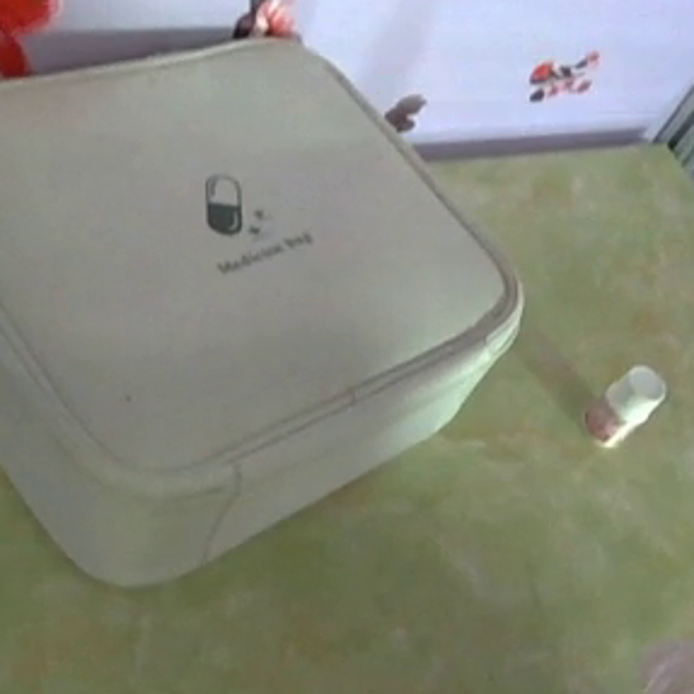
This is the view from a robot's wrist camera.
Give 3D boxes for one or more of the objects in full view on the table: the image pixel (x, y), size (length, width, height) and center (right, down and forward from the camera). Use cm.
small glass vial: [625, 405]; [2.8, 2.2, 5.1]; [16.4, 3.8, 56.3] cm

